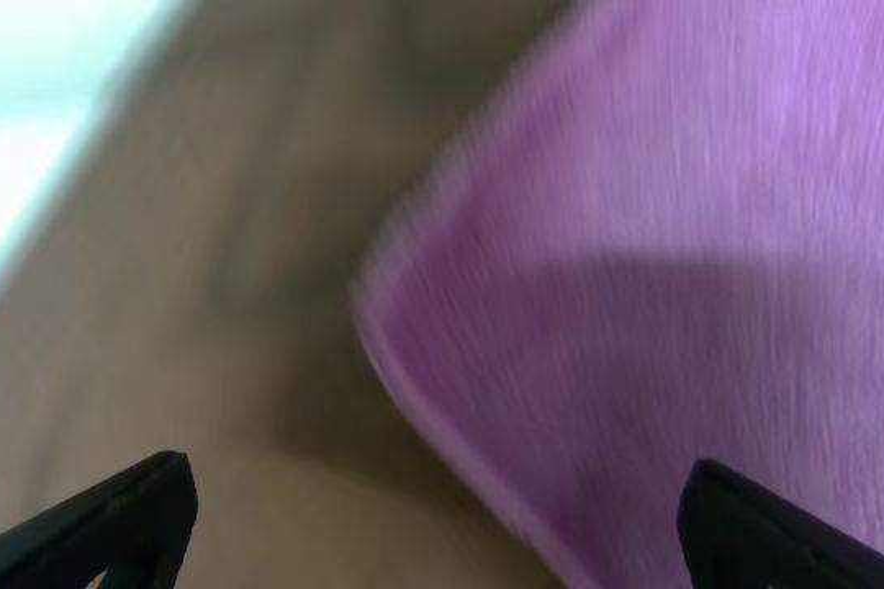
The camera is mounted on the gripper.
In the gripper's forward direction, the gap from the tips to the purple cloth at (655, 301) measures 3 cm.
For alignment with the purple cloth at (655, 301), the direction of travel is right.
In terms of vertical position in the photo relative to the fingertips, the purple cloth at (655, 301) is further up.
